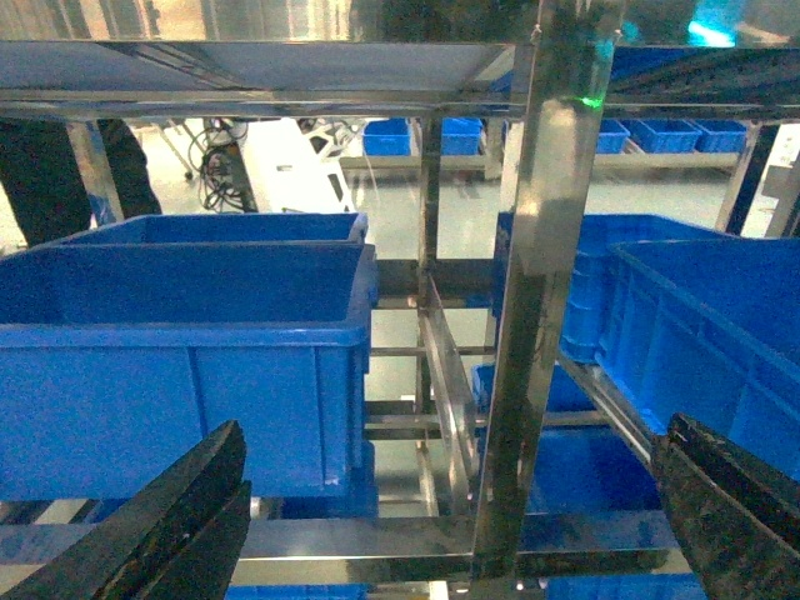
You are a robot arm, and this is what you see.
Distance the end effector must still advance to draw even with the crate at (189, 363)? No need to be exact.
25 cm

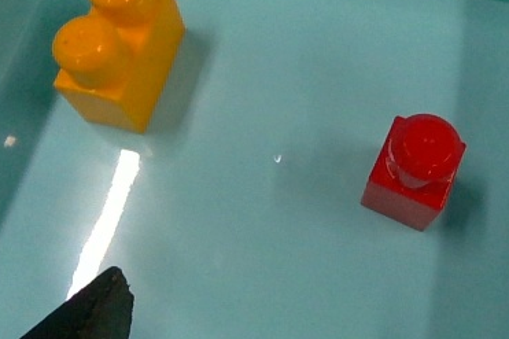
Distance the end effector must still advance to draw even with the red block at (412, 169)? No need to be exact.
9 cm

